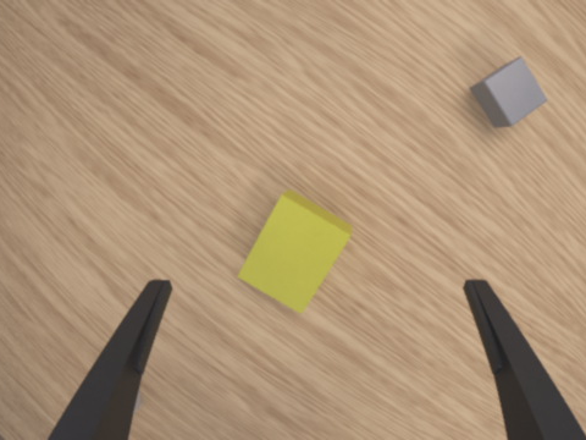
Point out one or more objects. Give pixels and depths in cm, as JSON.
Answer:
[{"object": "cube", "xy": [508, 93], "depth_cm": 16.9}, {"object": "block", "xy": [294, 251], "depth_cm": 21.0}]

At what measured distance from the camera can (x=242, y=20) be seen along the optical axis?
0.21m

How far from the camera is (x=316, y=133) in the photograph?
0.722 ft

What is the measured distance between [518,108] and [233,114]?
0.548 feet

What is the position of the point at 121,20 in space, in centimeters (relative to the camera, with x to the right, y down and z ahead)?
(-12.6, -14.3, 22.6)

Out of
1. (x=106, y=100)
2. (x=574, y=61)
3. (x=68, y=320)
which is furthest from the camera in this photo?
(x=68, y=320)

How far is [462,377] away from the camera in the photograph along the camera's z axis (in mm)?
236

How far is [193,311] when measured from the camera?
0.26 metres

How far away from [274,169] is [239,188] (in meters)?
0.03

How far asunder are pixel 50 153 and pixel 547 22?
37.3cm

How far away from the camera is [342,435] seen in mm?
263

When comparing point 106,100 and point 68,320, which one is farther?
point 68,320

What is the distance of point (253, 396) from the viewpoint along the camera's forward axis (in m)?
0.27

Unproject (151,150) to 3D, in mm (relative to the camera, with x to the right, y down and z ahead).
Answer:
(-96, -47, 241)

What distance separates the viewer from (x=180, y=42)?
222mm

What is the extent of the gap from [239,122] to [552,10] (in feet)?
0.72

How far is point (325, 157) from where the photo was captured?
0.728ft
